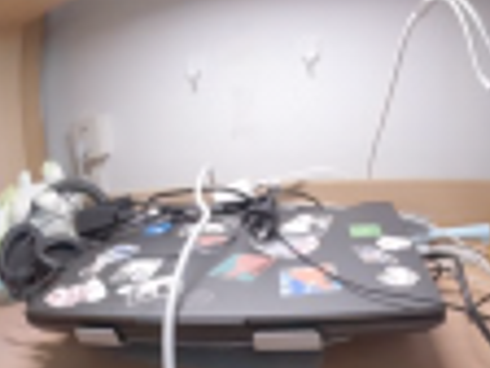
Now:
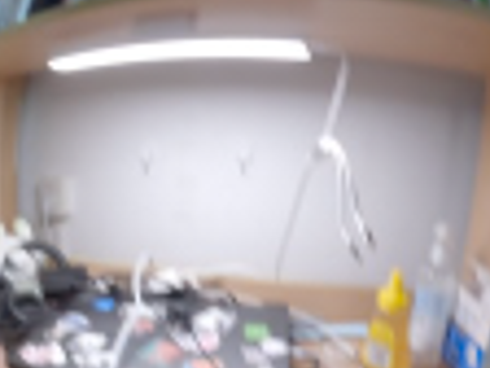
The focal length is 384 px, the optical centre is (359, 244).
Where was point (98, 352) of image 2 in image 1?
[152, 278]
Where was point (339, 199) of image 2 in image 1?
[424, 93]
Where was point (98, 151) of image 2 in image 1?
[137, 77]
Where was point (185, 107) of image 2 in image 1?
[236, 12]
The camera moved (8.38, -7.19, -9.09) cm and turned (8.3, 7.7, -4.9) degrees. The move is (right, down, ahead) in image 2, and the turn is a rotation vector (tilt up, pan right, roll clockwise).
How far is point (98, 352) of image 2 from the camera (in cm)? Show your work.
In image 1: (152, 278)
Lens distortion: too large to triangulate
Depth: about 34.8 cm
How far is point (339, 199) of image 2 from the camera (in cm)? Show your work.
In image 1: (424, 93)
Lens distortion: too large to triangulate
Depth: about 74.6 cm
